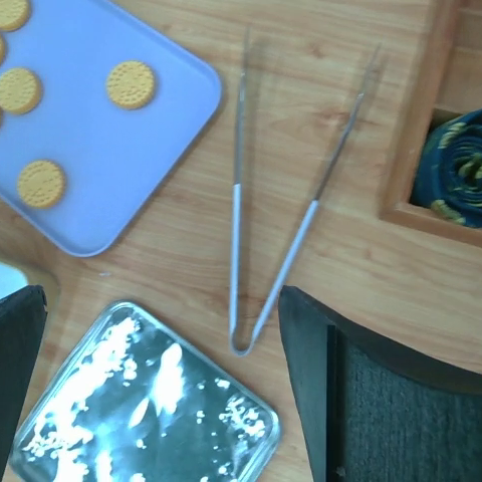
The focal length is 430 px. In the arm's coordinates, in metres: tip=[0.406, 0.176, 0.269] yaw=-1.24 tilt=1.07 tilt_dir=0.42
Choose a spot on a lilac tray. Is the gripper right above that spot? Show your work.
Lilac tray: pixel (117, 148)
Going straight down, the gripper lands at: (213, 312)
Error right in the image ≈ -0.090 m
Error up in the image ≈ 0.158 m
Image right, in the arm's axes = (cos(yaw), sin(yaw)) = (cos(-1.24), sin(-1.24)) = (0.325, -0.946)
Image up, in the arm's axes = (-sin(yaw), cos(yaw)) = (0.946, 0.325)
Move = error right × image right + error up × image up = -0.090 × (0.325, -0.946) + 0.158 × (0.946, 0.325) = (0.120, 0.136) m
New position = tip + move = (0.406, 0.176) + (0.120, 0.136) = (0.526, 0.312) m
Distance to move = √(0.120² + 0.136²) = 0.181 m
Lined up (within 0.02 m)? 0.181 ≥ 0.02, so no
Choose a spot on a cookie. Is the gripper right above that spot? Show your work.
Cookie: pixel (41, 183)
Going straight down, the gripper lands at: (213, 312)
Error right in the image ≈ -0.163 m
Error up in the image ≈ 0.124 m
Image right, in the arm's axes = (cos(yaw), sin(yaw)) = (cos(-1.24), sin(-1.24)) = (0.325, -0.946)
Image up, in the arm's axes = (-sin(yaw), cos(yaw)) = (0.946, 0.325)
Move = error right × image right + error up × image up = -0.163 × (0.325, -0.946) + 0.124 × (0.946, 0.325) = (0.064, 0.194) m
New position = tip + move = (0.406, 0.176) + (0.064, 0.194) = (0.470, 0.370) m
Distance to move = √(0.064² + 0.194²) = 0.204 m
Lined up (within 0.02 m)? 0.204 ≥ 0.02, so no
